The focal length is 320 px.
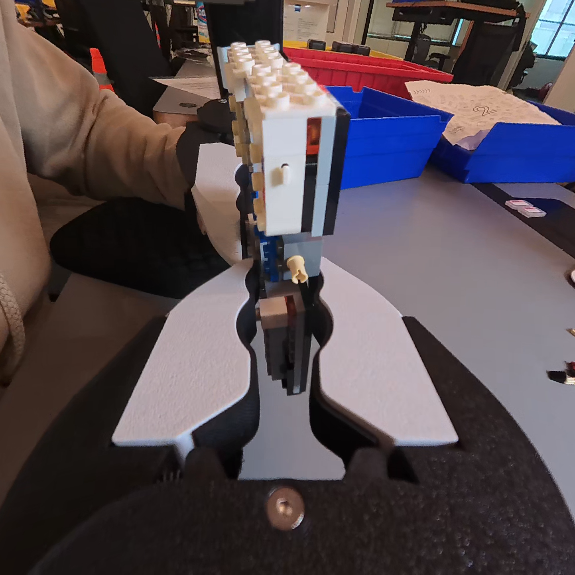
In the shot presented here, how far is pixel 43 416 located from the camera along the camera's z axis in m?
0.188

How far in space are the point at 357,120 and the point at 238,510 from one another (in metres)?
0.440

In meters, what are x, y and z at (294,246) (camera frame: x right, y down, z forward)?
(0.002, -0.013, 0.104)

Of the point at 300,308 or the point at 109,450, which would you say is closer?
the point at 109,450

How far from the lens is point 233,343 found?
0.085 metres

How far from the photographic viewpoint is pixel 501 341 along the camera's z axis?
27.4 centimetres

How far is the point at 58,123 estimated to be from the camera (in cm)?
31.3

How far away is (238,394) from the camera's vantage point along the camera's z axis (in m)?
0.072

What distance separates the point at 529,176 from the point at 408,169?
0.247 metres

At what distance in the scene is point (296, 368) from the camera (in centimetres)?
13.5

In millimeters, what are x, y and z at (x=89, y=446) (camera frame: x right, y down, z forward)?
(-38, 30, 62)

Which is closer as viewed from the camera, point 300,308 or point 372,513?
point 372,513

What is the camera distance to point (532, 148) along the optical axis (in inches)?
20.99

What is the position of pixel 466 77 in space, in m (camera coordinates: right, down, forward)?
(1.668, -1.965, 2.975)

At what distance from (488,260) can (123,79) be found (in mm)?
983

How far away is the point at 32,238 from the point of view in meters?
0.230

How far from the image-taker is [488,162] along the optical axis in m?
0.536

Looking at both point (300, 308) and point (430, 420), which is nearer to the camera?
point (430, 420)

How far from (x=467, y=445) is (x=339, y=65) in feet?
2.573

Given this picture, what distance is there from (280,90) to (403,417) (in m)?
0.080

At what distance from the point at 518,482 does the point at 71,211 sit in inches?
17.28
